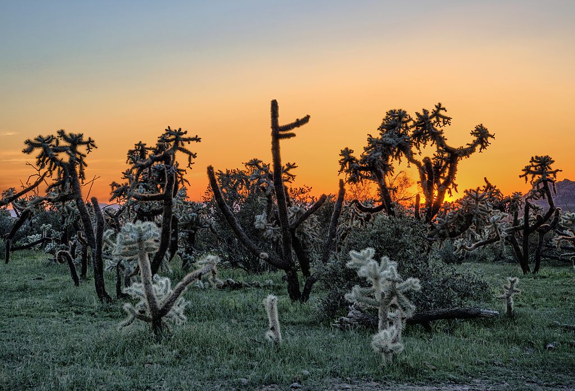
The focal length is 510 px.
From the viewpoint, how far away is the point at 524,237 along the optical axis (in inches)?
866

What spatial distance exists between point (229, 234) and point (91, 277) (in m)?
5.76

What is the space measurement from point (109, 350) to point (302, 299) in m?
6.46

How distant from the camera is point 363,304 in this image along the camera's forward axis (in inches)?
341

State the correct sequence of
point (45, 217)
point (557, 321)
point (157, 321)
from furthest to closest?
point (45, 217)
point (557, 321)
point (157, 321)

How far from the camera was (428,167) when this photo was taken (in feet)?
56.7

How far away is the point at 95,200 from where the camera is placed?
47.5 feet

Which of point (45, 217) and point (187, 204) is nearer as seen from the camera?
point (187, 204)

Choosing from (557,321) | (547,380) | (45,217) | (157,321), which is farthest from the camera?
(45,217)

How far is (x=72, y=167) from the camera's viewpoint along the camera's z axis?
14.4 m

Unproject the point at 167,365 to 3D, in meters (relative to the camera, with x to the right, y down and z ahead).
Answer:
(-1.91, 2.71, 8.19)

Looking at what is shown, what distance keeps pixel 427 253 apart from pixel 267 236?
634cm

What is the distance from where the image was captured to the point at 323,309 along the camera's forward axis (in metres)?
12.1

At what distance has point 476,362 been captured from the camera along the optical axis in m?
8.51

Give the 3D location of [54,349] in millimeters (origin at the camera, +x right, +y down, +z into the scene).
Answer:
(-4163, 2757, 9172)

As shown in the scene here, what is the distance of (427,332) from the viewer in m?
10.8

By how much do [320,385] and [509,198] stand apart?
21831 mm

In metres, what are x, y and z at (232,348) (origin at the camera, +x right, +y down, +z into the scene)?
(-0.97, 2.68, 9.02)

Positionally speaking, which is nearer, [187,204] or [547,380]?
[547,380]

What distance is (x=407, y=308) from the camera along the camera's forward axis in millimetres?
8234

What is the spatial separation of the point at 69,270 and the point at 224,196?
24.5 ft

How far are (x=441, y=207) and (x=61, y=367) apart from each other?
12664mm

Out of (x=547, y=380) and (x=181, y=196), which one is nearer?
(x=547, y=380)
